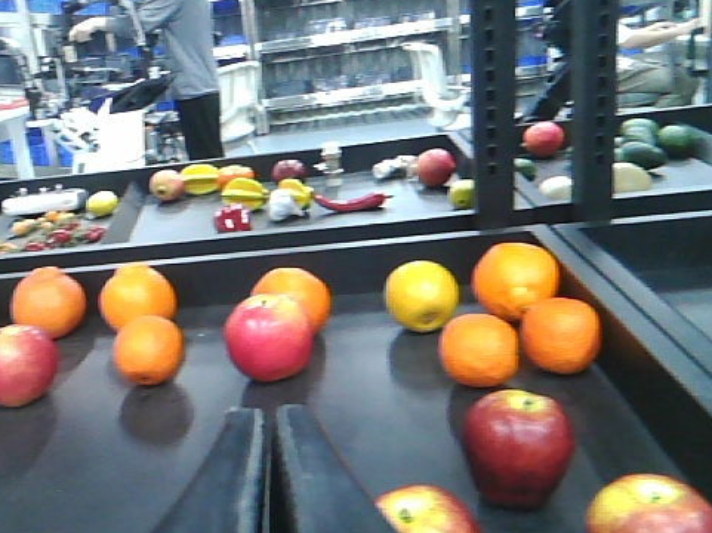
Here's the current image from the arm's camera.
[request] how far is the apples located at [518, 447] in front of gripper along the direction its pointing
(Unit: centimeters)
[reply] 33.8
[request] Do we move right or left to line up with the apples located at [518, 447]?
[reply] right
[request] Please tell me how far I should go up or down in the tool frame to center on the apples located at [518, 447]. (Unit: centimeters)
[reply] 22.4 down
